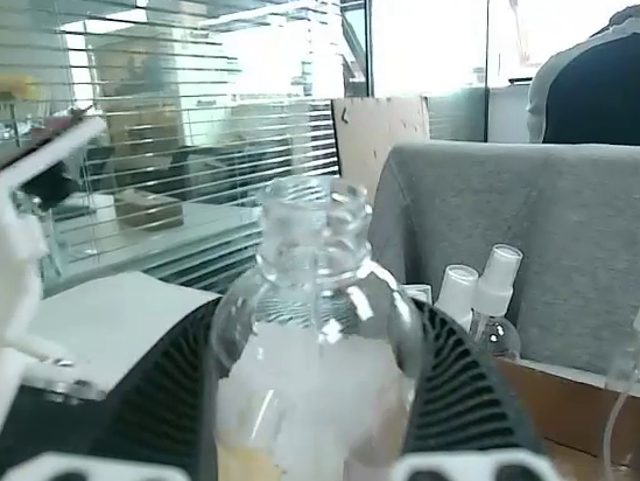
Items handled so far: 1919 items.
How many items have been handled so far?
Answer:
A total of 1919 items have been handled so far.
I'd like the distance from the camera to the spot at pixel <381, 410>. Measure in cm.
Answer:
10.6 centimetres
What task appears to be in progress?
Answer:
Handling a clear bottle.
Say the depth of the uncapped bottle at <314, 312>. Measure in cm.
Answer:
10.3 centimetres
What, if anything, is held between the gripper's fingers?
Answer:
A clear, open-necked bottle.
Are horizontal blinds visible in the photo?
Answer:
Yes, on the left.
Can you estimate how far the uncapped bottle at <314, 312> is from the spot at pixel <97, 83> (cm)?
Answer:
84.9 centimetres
